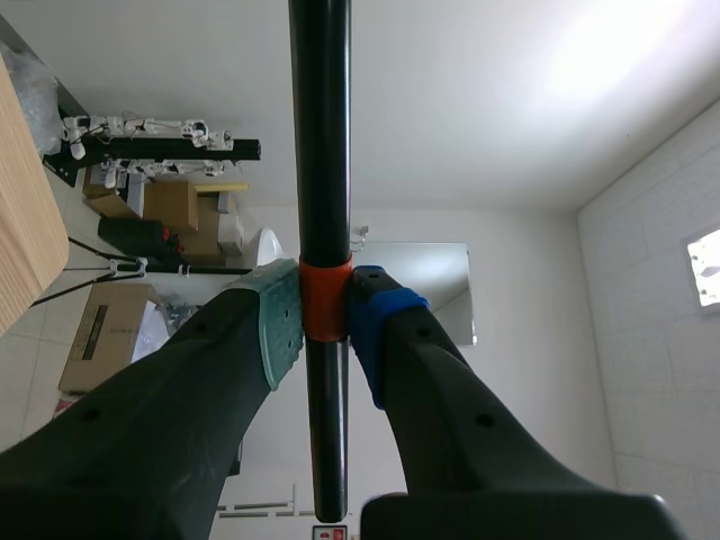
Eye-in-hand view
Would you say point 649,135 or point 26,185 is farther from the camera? point 649,135
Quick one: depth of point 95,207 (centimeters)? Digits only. 195
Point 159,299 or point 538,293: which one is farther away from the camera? point 538,293
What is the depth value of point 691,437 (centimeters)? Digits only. 195
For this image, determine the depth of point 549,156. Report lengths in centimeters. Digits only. 224
